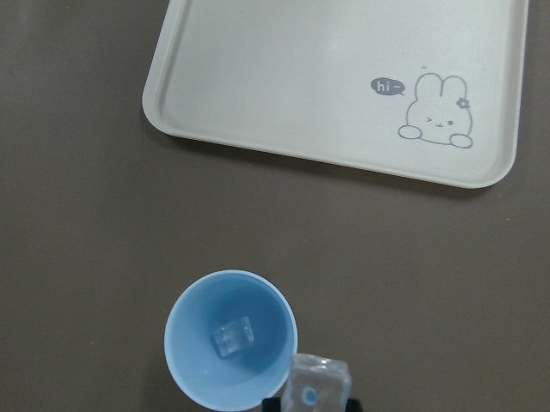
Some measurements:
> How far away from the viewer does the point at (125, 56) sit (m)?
0.361
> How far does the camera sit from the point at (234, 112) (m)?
0.343
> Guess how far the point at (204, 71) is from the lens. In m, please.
0.352
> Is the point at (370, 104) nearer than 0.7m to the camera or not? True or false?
True
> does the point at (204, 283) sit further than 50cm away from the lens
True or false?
False
